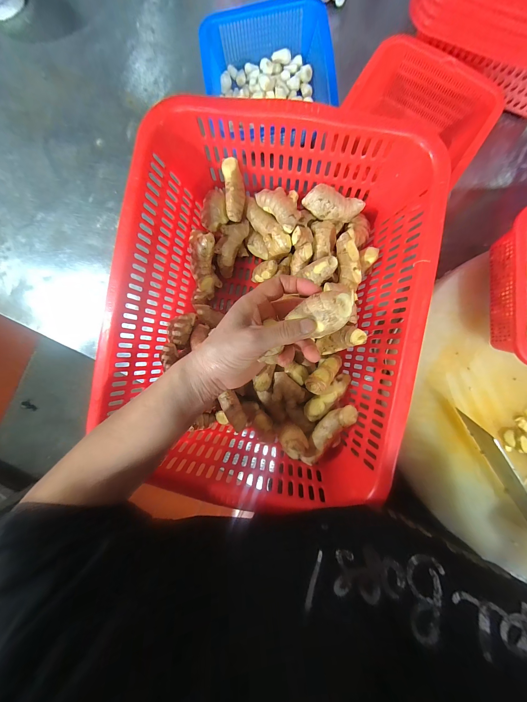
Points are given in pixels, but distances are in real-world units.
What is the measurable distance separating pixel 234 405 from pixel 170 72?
55.4 cm

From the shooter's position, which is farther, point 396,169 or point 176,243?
point 176,243

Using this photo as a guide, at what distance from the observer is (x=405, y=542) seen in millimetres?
203

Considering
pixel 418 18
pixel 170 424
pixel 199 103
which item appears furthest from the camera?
pixel 418 18

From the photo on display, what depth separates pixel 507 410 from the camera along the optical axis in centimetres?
33.5

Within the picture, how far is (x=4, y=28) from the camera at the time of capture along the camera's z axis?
17.08 inches

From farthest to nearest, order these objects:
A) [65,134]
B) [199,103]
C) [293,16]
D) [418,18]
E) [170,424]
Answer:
[65,134]
[293,16]
[418,18]
[199,103]
[170,424]

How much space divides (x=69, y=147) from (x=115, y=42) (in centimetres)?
19.1

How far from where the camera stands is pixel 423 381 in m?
0.34

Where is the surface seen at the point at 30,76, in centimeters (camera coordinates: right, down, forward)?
(-41.4, -48.8, 43.4)

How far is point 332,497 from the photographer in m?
0.27

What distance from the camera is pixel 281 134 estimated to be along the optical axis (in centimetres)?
27.4

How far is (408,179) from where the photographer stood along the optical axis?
282mm

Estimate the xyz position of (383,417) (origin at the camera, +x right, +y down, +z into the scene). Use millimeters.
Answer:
(130, 72, 264)

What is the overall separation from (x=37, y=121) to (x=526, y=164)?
80.9 centimetres

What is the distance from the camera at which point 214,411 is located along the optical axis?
357 millimetres

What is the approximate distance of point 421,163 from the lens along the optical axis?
260 mm

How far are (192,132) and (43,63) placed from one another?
0.42 metres

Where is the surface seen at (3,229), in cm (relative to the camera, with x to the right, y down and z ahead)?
(-44.9, -21.1, 42.1)

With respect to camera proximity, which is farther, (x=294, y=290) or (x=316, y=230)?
(x=316, y=230)

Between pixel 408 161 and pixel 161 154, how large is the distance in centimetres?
28.0

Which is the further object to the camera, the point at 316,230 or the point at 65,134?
the point at 65,134

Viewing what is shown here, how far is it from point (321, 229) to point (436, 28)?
0.27 meters
